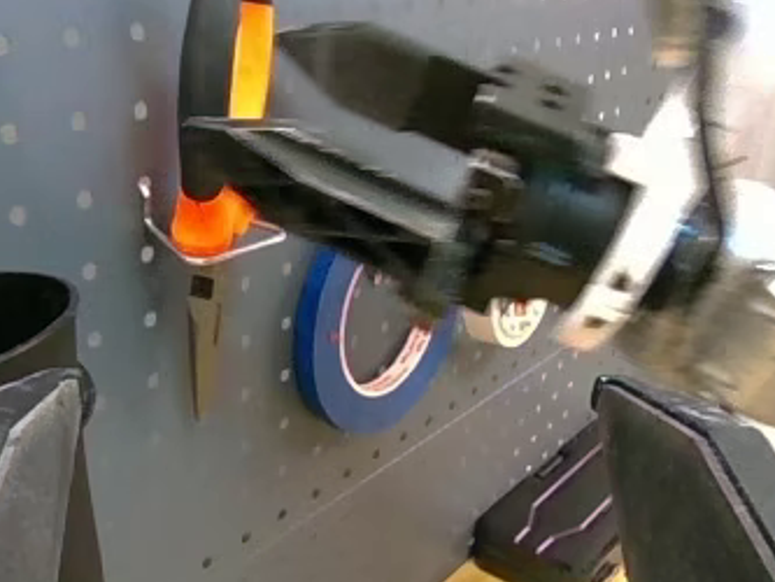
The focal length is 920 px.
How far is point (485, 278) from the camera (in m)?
0.266
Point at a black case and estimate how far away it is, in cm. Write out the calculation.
Position in the image: (545, 538)
Opposite edges: (525, 480), (609, 580)
Size in pixels = sqrt((609 - 525)^2 + (580 - 480)^2) = 131 px
True size: about 9.0 cm
Distance from the camera = focal length * true size / size in pixels = 920 * 9.0 / 131 = 63.2 cm
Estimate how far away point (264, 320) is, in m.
0.376
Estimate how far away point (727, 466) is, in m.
0.096
